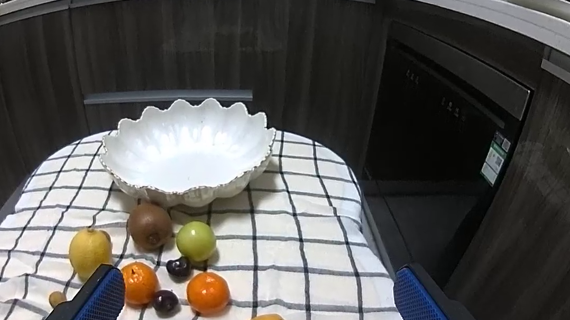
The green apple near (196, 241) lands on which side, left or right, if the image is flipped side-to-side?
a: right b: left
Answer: a
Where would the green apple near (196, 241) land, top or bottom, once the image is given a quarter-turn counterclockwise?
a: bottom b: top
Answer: a
